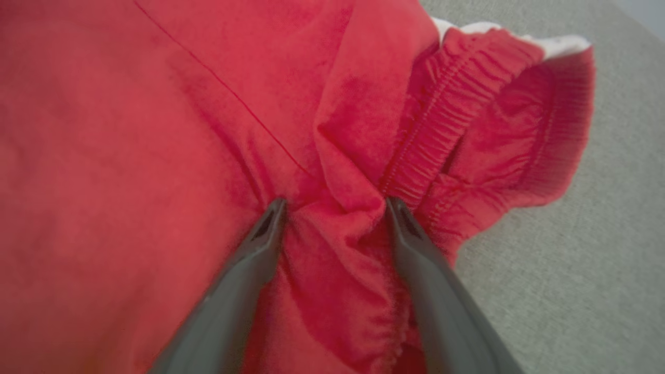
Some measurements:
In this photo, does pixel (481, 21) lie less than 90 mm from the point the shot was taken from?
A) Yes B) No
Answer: B
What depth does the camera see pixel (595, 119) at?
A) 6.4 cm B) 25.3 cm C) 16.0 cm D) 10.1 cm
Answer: D
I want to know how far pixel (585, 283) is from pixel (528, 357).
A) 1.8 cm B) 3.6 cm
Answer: B
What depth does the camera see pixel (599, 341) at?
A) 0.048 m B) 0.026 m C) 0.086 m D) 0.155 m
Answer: C
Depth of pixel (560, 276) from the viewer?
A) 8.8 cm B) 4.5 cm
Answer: A
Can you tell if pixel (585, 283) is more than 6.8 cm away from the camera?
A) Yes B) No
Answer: A
